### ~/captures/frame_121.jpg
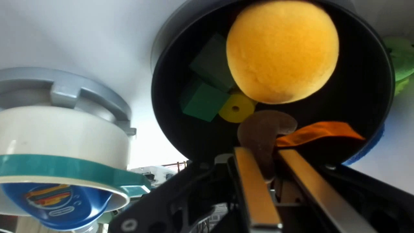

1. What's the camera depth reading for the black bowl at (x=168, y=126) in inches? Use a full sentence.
The image puts the black bowl at (x=168, y=126) at a depth of 8.1 inches.
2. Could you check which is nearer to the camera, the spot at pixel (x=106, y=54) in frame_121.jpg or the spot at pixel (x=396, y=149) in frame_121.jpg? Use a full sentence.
Between the spot at pixel (x=106, y=54) in frame_121.jpg and the spot at pixel (x=396, y=149) in frame_121.jpg, the one more in the foreground is the spot at pixel (x=106, y=54) in frame_121.jpg.
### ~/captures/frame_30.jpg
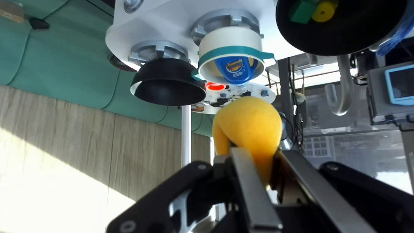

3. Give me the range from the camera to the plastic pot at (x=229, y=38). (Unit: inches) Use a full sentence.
Measured from the camera, the plastic pot at (x=229, y=38) is 15.2 inches away.
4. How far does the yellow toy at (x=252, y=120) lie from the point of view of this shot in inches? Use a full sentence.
Measured from the camera, the yellow toy at (x=252, y=120) is 5.4 inches away.
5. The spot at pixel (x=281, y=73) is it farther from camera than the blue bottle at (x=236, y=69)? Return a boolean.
True
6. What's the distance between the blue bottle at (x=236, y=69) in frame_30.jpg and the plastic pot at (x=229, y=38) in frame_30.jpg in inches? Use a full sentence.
The distance of the blue bottle at (x=236, y=69) in frame_30.jpg from the plastic pot at (x=229, y=38) in frame_30.jpg is about 2.3 inches.
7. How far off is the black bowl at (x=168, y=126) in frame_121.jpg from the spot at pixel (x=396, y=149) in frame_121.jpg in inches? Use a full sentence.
The estimated distance from the black bowl at (x=168, y=126) in frame_121.jpg to the spot at pixel (x=396, y=149) in frame_121.jpg is 8.3 inches.
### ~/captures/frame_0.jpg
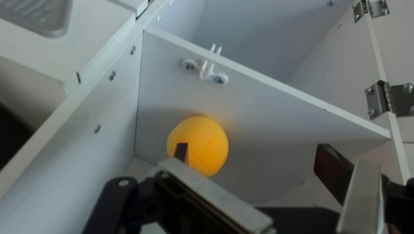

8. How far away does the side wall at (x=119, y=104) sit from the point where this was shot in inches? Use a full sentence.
From where the picture was taken, the side wall at (x=119, y=104) is about 8.6 inches away.
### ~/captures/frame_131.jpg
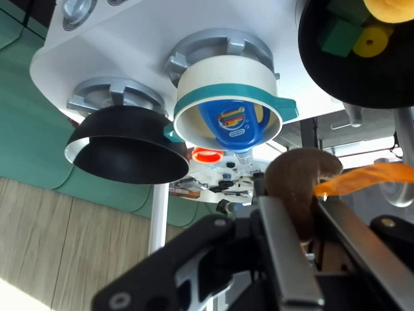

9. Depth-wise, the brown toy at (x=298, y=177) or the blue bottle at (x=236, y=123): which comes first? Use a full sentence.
Checking the brown toy at (x=298, y=177) against the blue bottle at (x=236, y=123), the one with less depth is the brown toy.
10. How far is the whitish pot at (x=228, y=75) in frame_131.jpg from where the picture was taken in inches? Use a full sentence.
The camera is separated from the whitish pot at (x=228, y=75) in frame_131.jpg by 12.4 inches.
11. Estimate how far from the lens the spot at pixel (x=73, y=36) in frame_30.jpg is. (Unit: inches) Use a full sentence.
The spot at pixel (x=73, y=36) in frame_30.jpg lies at roughly 70.8 inches from the camera.
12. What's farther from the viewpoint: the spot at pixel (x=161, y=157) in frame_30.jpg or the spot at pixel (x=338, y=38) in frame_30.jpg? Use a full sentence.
Of the spot at pixel (x=161, y=157) in frame_30.jpg and the spot at pixel (x=338, y=38) in frame_30.jpg, the one farther from the camera is the spot at pixel (x=161, y=157) in frame_30.jpg.
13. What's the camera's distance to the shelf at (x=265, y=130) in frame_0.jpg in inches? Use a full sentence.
The shelf at (x=265, y=130) in frame_0.jpg is at a depth of 9.9 inches.
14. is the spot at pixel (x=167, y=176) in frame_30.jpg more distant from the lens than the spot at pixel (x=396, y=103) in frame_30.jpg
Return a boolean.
True
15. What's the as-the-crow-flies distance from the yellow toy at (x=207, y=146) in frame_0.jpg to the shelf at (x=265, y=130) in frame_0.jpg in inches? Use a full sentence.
A straight line from the yellow toy at (x=207, y=146) in frame_0.jpg to the shelf at (x=265, y=130) in frame_0.jpg would be 2.6 inches long.
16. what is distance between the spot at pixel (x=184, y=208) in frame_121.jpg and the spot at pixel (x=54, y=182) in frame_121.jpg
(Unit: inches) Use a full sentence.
As the crow flies, the spot at pixel (x=184, y=208) in frame_121.jpg to the spot at pixel (x=54, y=182) in frame_121.jpg is 3.7 inches.
